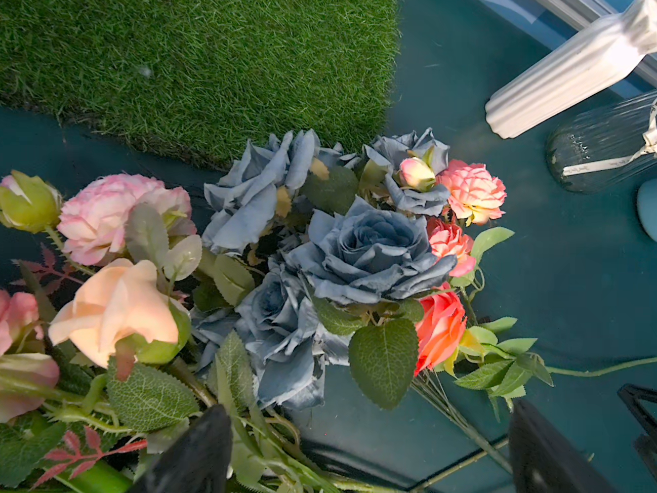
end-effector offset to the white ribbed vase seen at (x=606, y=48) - 8.3 inches right, then 3.0 inches up, then 10.6 inches forward
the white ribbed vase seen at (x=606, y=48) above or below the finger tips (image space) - above
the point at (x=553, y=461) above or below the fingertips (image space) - below
